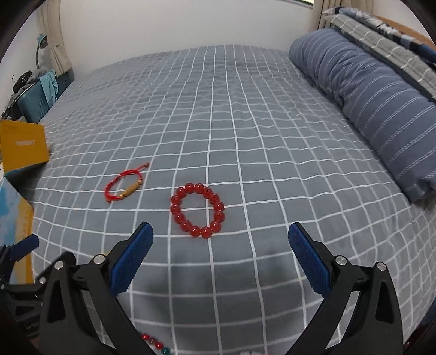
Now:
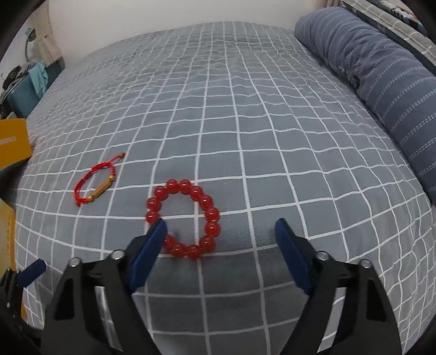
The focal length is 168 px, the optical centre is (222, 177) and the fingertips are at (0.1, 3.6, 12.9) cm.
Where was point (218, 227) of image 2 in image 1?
[223, 215]
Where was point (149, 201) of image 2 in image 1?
[172, 197]
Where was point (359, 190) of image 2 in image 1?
[331, 191]
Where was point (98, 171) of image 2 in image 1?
[126, 176]
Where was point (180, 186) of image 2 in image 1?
[195, 188]
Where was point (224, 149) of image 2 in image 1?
[226, 163]
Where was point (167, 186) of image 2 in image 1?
[186, 188]
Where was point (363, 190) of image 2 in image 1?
[335, 191]
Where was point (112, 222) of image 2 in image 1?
[142, 214]
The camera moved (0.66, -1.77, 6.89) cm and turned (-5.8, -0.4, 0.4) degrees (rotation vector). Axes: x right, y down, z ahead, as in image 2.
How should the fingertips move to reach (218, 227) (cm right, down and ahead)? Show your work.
In image 1: (223, 215)
Lens distortion: small
Without the rotation = (223, 215) rotated by (5.8, 0.4, -0.4) degrees = (224, 197)
Parallax in y = 197 − 227 = -30 px
Pixels from centre = 197 − 177 = 20 px
Depth = (focal length × move down − pixels from centre × move ahead) ÷ parallax = (168 × (-1.77) − 20 × 6.89) ÷ (-30) = (-297.36 − 137.8) ÷ (-30) = -435.16 ÷ (-30) = 14.5 cm
Right of the camera = (x − centre x) × depth ÷ focal length = (218 − 222) × 14.5 ÷ 168 = -0.3 cm
Down from the camera = (y − centre y) × depth ÷ focal length = (227 − 177) × 14.5 ÷ 168 = 4.3 cm
From the fingertips = (right, down, depth) − fingertips = (-0.3, 4.3, 14.5) − (0.1, 3.6, 12.9) = (-0.4, 0.7, 1.6) cm
Between the fingers? maybe
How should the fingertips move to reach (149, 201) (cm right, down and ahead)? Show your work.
In image 1: (172, 197)
Lens distortion: too large to triangulate
Depth by eye ≈ 15.1 cm
Right of the camera ≈ -7.1 cm
Down from the camera ≈ 2.3 cm
From the fingertips = (right, down, depth) − fingertips = (-7.1, 2.3, 15.1) − (0.1, 3.6, 12.9) = (-7.2, -1.3, 2.2) cm
Between the fingers? no
